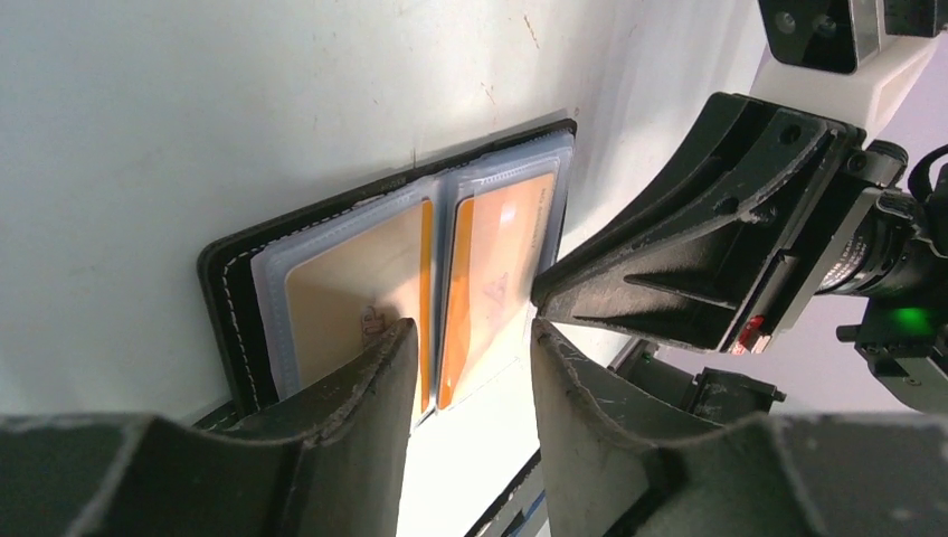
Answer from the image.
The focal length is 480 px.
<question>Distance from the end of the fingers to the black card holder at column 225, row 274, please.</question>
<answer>7.5 cm</answer>
